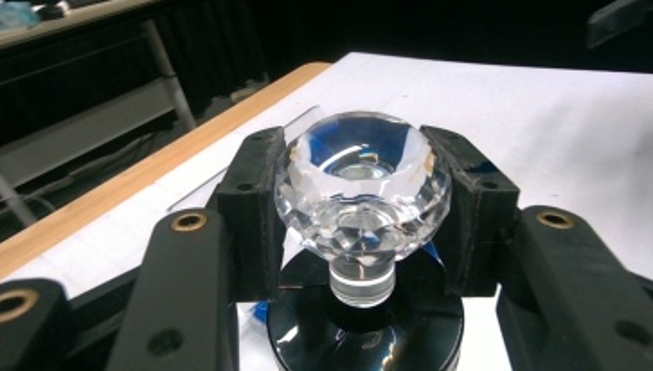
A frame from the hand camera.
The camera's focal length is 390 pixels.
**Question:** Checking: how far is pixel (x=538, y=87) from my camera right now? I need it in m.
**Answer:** Close to 0.464 m.

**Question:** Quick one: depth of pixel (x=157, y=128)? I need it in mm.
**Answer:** Maybe 1834 mm.

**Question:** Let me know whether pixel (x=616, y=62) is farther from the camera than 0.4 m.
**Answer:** Yes.

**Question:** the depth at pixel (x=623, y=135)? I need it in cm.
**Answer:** Roughly 36.1 cm from the viewpoint.

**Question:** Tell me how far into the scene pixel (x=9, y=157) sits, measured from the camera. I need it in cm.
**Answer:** That's 137.2 cm.

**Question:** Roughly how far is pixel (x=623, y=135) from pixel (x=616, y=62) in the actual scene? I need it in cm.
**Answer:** Roughly 51.1 cm in a straight line.

